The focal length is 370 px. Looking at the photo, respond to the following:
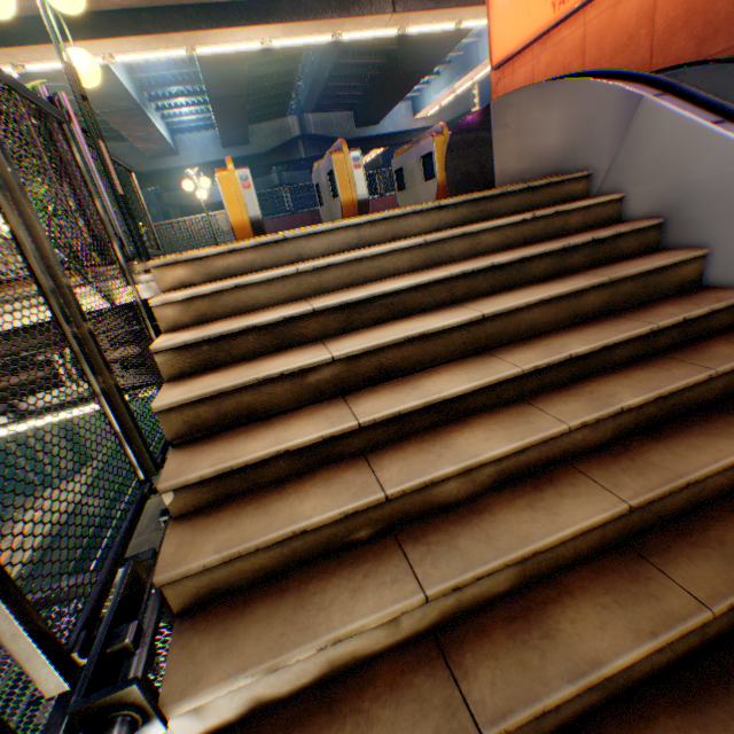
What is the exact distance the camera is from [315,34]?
1259 cm

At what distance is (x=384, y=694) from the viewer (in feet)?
4.53

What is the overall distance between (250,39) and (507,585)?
16.3 metres

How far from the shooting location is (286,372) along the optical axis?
2.13 m

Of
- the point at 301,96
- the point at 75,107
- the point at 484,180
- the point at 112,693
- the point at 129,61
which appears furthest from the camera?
the point at 301,96

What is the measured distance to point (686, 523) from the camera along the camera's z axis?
5.86ft

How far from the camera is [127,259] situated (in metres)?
3.21

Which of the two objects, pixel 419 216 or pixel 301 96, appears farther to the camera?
pixel 301 96

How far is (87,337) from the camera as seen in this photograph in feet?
6.73

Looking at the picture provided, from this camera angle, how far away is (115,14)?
34.2 feet

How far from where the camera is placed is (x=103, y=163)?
311cm

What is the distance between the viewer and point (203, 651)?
1.42 meters

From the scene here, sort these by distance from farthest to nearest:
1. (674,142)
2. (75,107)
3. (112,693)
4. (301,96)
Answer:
(301,96) > (75,107) > (674,142) > (112,693)

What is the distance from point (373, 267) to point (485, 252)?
99cm

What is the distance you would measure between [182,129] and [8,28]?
2079cm

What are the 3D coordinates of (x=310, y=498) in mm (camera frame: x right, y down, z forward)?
(-273, 631, 1763)

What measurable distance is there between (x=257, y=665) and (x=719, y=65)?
648 centimetres

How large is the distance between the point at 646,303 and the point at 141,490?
3670mm

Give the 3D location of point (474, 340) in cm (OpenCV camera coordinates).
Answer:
(72, -18, 245)

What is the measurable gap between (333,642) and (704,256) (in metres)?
3.61

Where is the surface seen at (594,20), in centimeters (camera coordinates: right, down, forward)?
(453, -690, 730)

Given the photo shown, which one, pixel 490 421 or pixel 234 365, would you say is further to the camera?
pixel 234 365

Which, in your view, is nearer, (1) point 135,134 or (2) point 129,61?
(2) point 129,61
